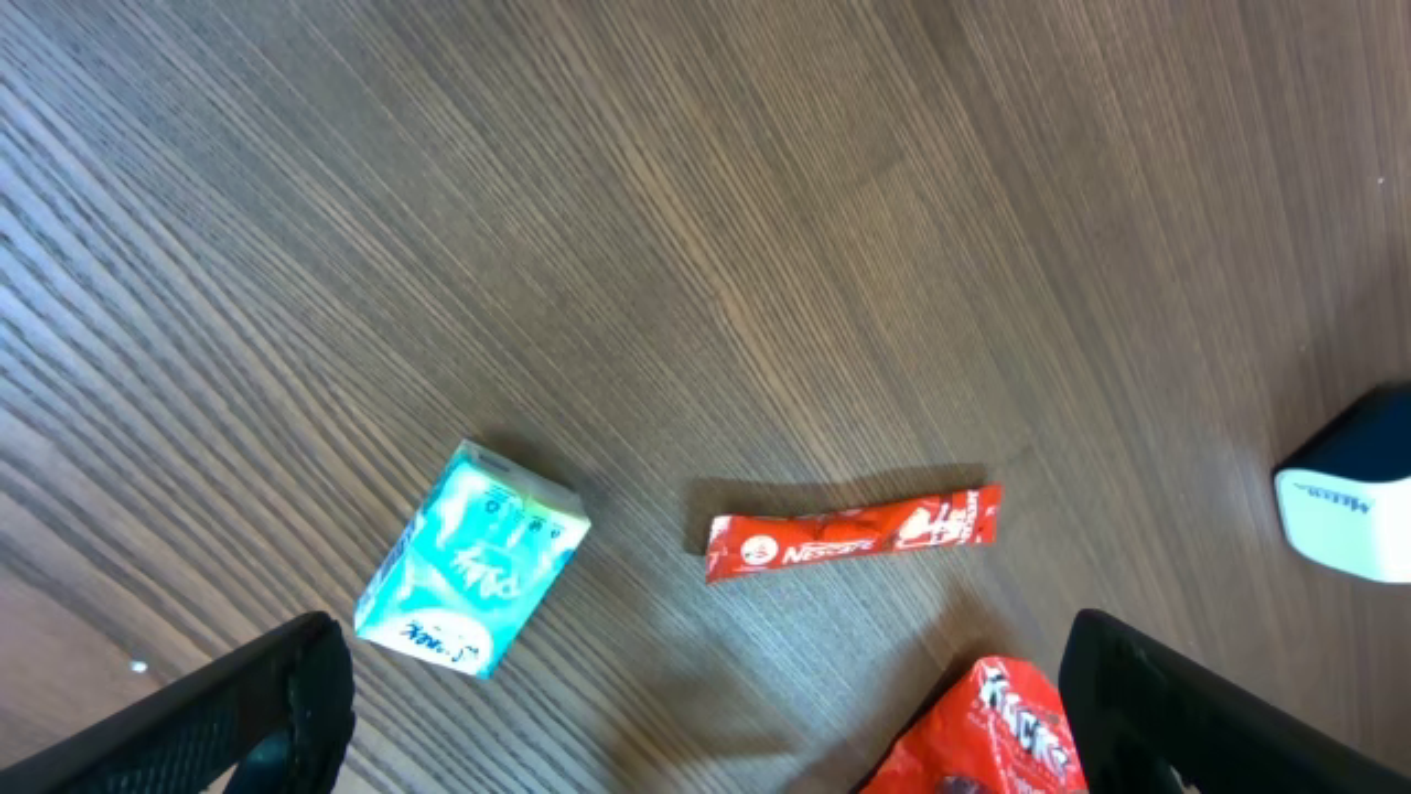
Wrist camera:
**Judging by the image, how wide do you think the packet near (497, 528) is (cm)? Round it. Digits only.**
5

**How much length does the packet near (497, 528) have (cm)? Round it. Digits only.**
7

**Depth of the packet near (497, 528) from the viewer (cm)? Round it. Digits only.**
24

